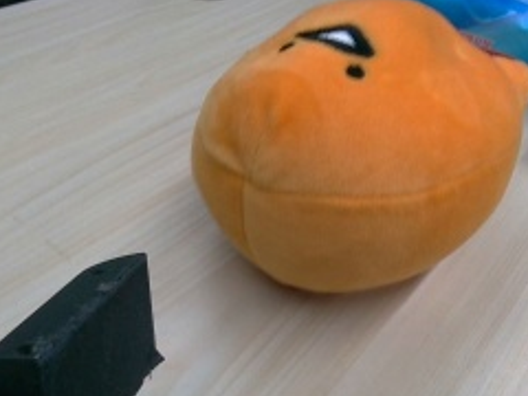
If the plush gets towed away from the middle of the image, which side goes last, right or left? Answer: Left
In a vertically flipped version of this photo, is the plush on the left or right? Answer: Right
